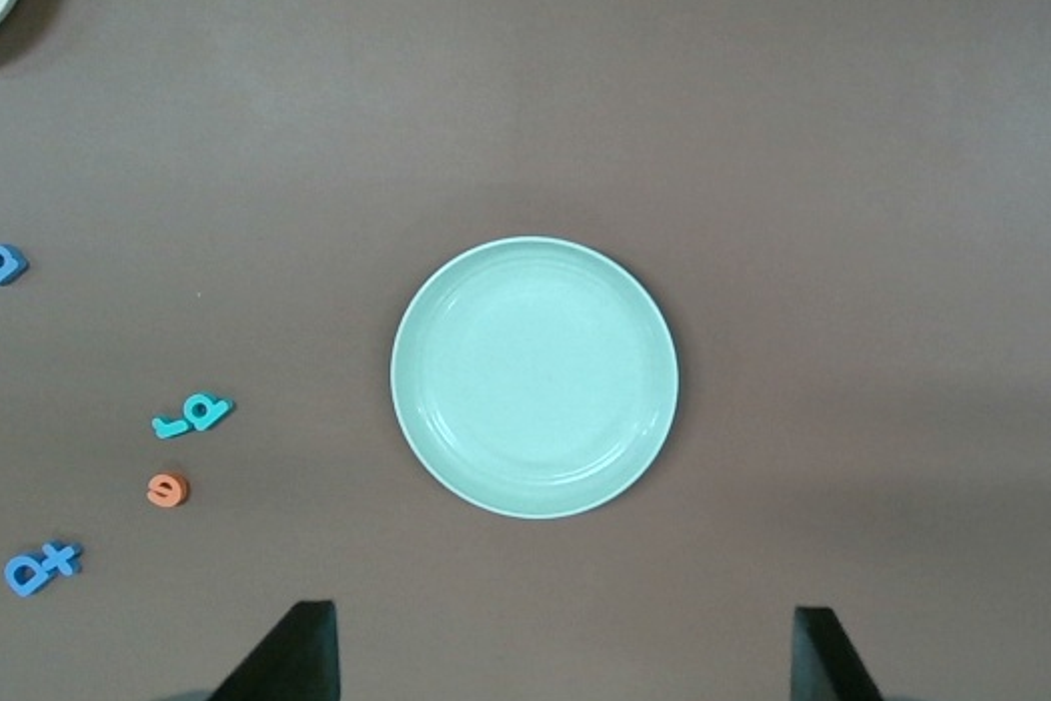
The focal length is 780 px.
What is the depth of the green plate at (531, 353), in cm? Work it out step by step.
Real size ≈ 19.8 cm
Opposite edges: (391, 378), (677, 378)
Apparent size = 677 − 391 = 286 px
Depth = focal length × real size ÷ apparent size = 780 × 19.8 ÷ 286 = 54.0 cm
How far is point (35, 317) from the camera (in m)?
0.568
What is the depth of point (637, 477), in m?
0.566
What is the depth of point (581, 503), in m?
0.550
